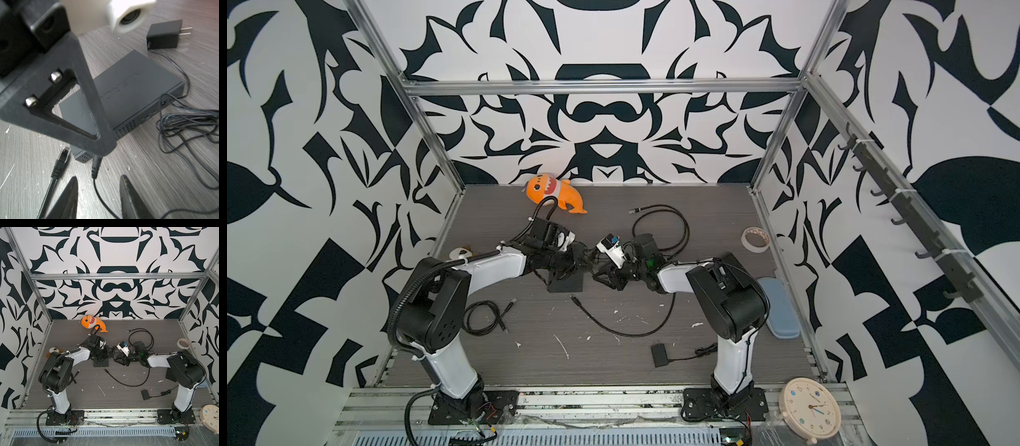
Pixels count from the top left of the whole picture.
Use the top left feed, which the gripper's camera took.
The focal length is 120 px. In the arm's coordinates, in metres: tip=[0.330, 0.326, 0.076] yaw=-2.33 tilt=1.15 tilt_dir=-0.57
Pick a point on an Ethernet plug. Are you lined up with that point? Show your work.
Ethernet plug: at (64, 155)
Spot straight below the gripper: (118, 189)
Gap right in the image ≈ -0.074 m
Gap up in the image ≈ 0.043 m
Image right, in the arm's axes = (cos(yaw), sin(yaw)) = (cos(-2.33), sin(-2.33)) = (-0.688, -0.725)
Image up, in the arm's axes = (-sin(yaw), cos(yaw)) = (0.725, -0.688)
Move = gap right · image right + gap up · image up = -0.074 · (-0.688, -0.725) + 0.043 · (0.725, -0.688) = (0.082, 0.024) m
New position = tip + move = (0.330, 0.326) + (0.082, 0.024) = (0.412, 0.350) m
Length of the move = √(0.082² + 0.024²) = 0.085 m
Lined up (within 0.02 m)? 0.085 ≥ 0.02, so no
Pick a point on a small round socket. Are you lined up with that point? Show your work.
Small round socket: at (163, 103)
Spot straight below the gripper: (118, 189)
Gap right in the image ≈ 0.072 m
Gap up in the image ≈ 0.082 m
Image right, in the arm's axes = (cos(yaw), sin(yaw)) = (cos(-2.33), sin(-2.33)) = (-0.688, -0.725)
Image up, in the arm's axes = (-sin(yaw), cos(yaw)) = (0.725, -0.688)
Move = gap right · image right + gap up · image up = 0.072 · (-0.688, -0.725) + 0.082 · (0.725, -0.688) = (0.010, -0.109) m
New position = tip + move = (0.330, 0.326) + (0.010, -0.109) = (0.340, 0.217) m
Length of the move = √(0.010² + (-0.109)²) = 0.109 m
Lined up (within 0.02 m)? 0.109 ≥ 0.02, so no
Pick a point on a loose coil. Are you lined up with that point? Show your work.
Loose coil: at (197, 128)
Spot straight below the gripper: (118, 189)
Gap right in the image ≈ 0.098 m
Gap up in the image ≈ 0.050 m
Image right, in the arm's axes = (cos(yaw), sin(yaw)) = (cos(-2.33), sin(-2.33)) = (-0.688, -0.725)
Image up, in the arm's axes = (-sin(yaw), cos(yaw)) = (0.725, -0.688)
Move = gap right · image right + gap up · image up = 0.098 · (-0.688, -0.725) + 0.050 · (0.725, -0.688) = (-0.031, -0.105) m
New position = tip + move = (0.330, 0.326) + (-0.031, -0.105) = (0.299, 0.221) m
Length of the move = √((-0.031)² + (-0.105)²) = 0.109 m
Lined up (within 0.02 m)? 0.109 ≥ 0.02, so no
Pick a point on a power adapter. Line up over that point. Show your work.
Power adapter: at (163, 35)
Spot straight below the gripper: (118, 189)
Gap right in the image ≈ 0.104 m
Gap up in the image ≈ 0.194 m
Image right, in the arm's axes = (cos(yaw), sin(yaw)) = (cos(-2.33), sin(-2.33)) = (-0.688, -0.725)
Image up, in the arm's axes = (-sin(yaw), cos(yaw)) = (0.725, -0.688)
Move = gap right · image right + gap up · image up = 0.104 · (-0.688, -0.725) + 0.194 · (0.725, -0.688) = (0.069, -0.209) m
New position = tip + move = (0.330, 0.326) + (0.069, -0.209) = (0.399, 0.117) m
Length of the move = √(0.069² + (-0.209)²) = 0.220 m
Lined up to begin with (within 0.02 m)? 0.220 ≥ 0.02, so no
